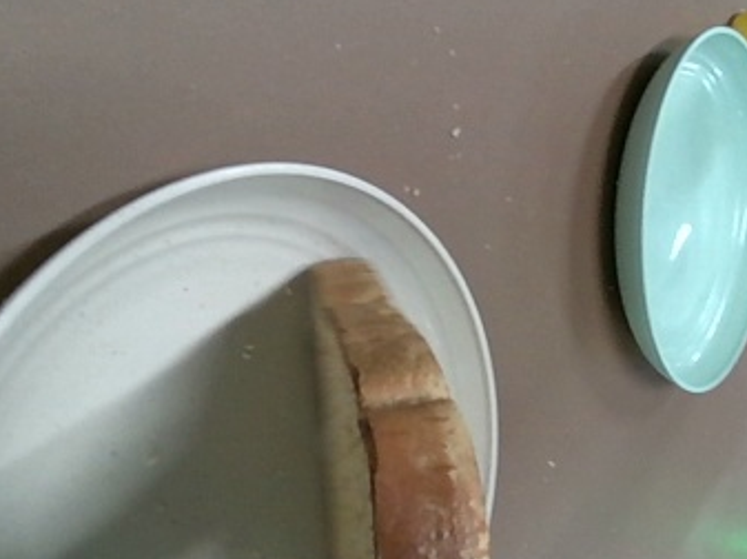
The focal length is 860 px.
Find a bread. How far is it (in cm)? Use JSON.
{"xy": [402, 469], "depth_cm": 14.4}
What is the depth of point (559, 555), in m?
0.425
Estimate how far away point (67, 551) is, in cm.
20.5
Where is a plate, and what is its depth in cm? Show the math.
Pixel: (699, 160)
Endpoints: (694, 41), (694, 391)
Size in the image = 391 - 41 = 350 px
Real size ≈ 19.5 cm
Depth = focal length × real size / size in the image = 860 × 19.5 / 350 = 47.9 cm
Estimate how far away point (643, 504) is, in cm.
50.9
